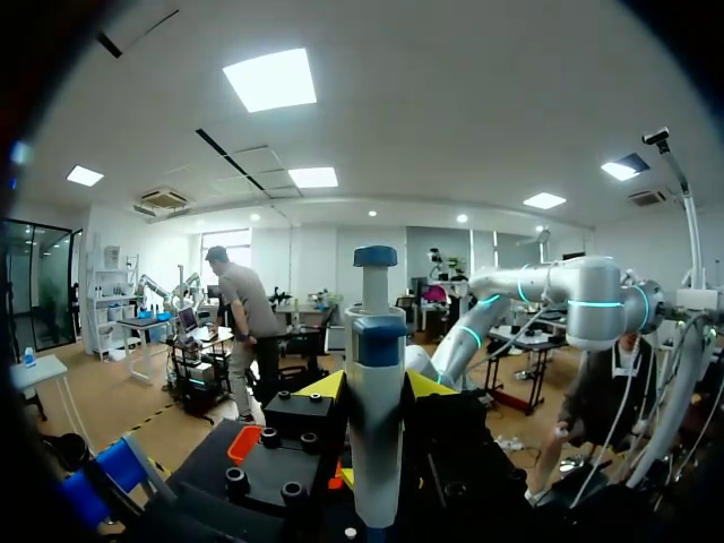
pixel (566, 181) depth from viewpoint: 2.32 m
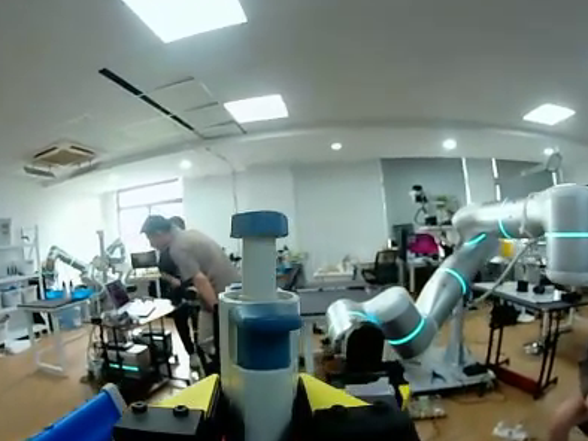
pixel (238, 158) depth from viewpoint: 4.86 m
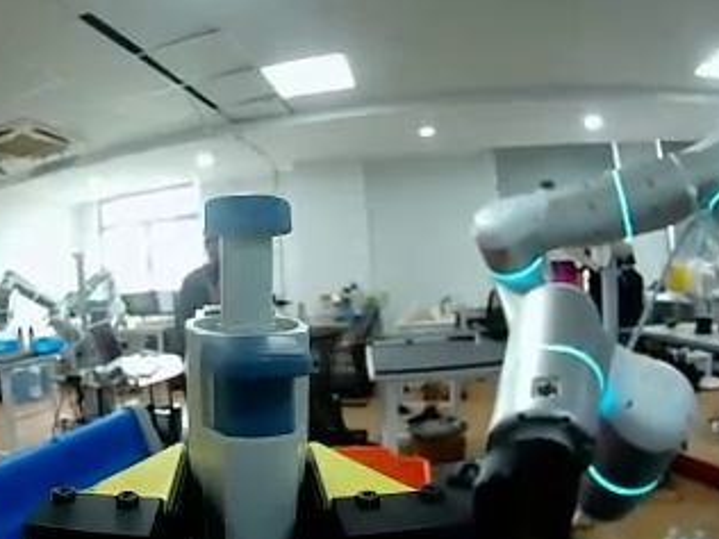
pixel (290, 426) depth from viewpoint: 0.09 m
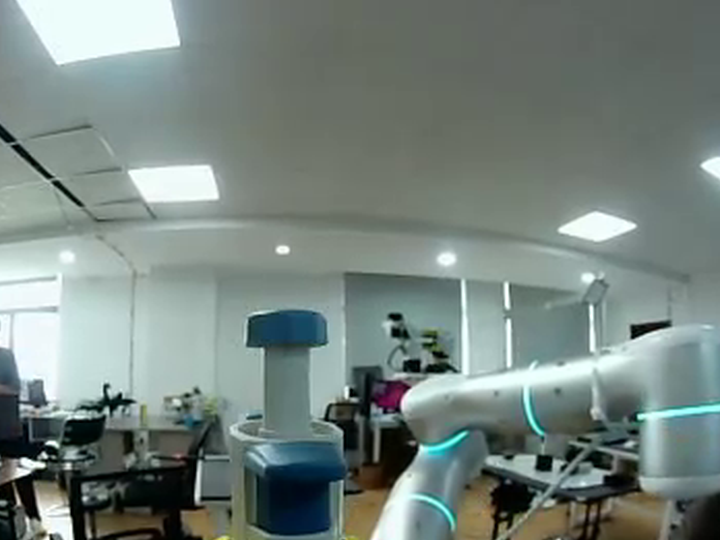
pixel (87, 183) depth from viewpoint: 2.74 m
